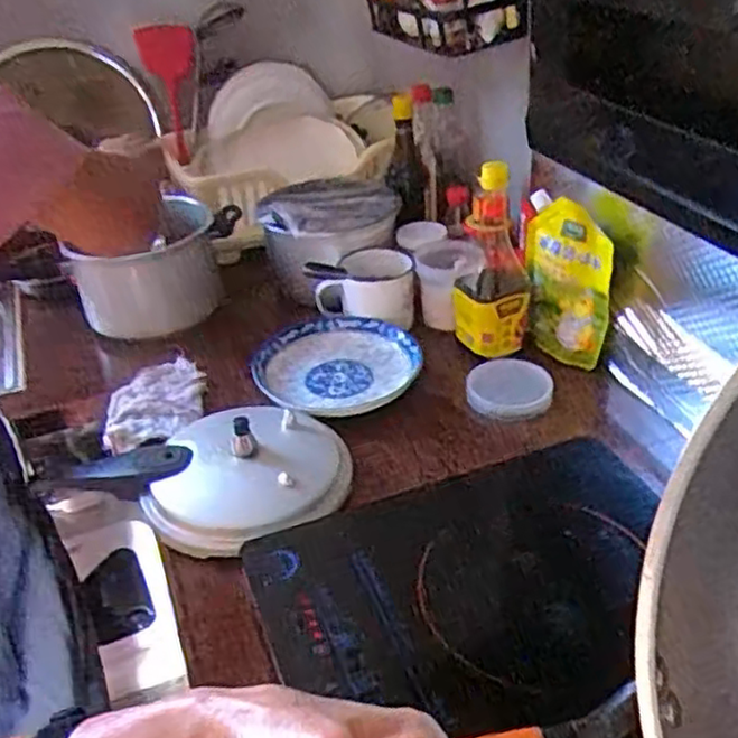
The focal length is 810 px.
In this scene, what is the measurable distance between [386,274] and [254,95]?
0.522 metres

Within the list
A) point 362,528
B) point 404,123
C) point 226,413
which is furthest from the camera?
point 404,123

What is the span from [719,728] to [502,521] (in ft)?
1.251

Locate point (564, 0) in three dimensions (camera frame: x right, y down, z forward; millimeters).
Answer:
(207, -389, 845)

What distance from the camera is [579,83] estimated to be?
2.935 feet

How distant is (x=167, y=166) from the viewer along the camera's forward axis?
4.037ft

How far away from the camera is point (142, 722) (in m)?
0.337

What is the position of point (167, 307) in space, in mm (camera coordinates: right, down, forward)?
(-272, -83, 1089)

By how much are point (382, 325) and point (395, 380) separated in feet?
0.355

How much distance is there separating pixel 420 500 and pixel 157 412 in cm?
37.1

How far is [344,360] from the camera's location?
1.054 metres

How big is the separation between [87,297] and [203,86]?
616 mm

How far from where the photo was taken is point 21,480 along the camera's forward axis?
0.875 meters

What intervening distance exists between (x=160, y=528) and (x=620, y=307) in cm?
59.9

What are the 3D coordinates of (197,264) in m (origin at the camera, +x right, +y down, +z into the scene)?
(-0.227, -0.138, 1.069)

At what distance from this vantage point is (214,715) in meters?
0.321

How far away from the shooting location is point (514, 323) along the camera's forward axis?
1020 mm

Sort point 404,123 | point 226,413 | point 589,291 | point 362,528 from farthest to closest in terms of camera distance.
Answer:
point 404,123 → point 589,291 → point 226,413 → point 362,528

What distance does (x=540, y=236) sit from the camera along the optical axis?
1.029 m

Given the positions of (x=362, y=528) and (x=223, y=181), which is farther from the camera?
(x=223, y=181)

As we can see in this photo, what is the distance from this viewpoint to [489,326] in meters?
1.010

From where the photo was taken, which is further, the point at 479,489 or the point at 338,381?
the point at 338,381
